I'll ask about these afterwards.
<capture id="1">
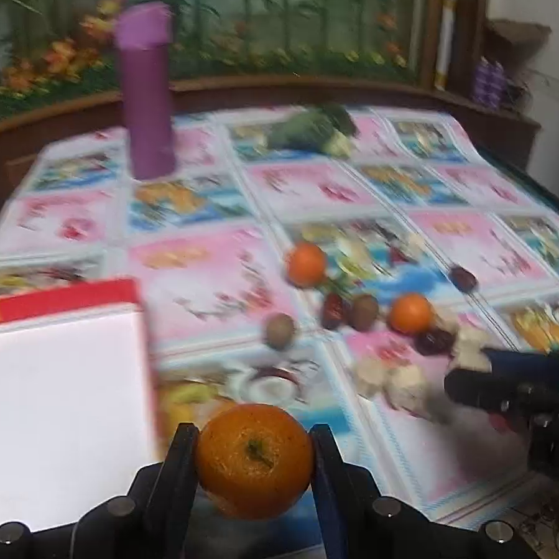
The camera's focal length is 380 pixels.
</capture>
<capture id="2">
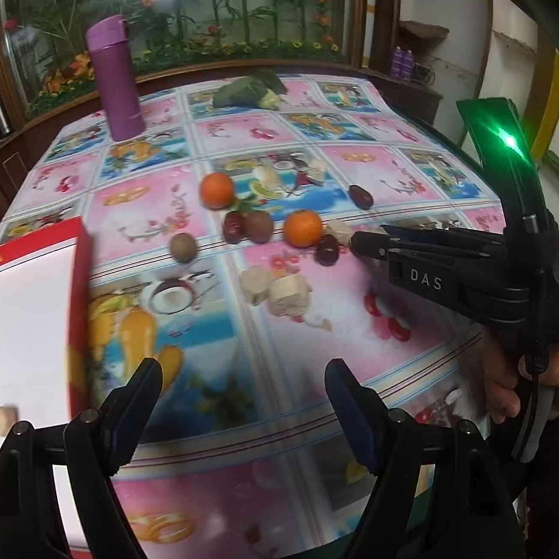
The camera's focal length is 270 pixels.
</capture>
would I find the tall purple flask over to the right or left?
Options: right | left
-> left
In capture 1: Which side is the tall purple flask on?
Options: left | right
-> left
